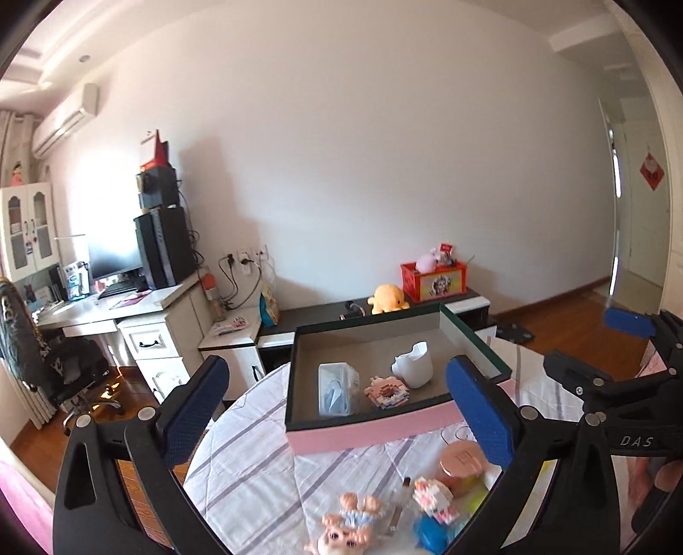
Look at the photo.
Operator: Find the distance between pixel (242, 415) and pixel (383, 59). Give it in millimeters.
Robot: Approximately 1755mm
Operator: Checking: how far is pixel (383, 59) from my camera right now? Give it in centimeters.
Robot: Approximately 112.8cm
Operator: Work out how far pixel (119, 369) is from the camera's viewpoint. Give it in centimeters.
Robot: Approximately 154.1cm
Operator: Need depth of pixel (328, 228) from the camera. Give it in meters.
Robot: Approximately 1.384m
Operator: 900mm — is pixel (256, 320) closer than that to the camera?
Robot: No
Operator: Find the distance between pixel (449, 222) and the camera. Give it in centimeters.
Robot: Approximately 143.8cm
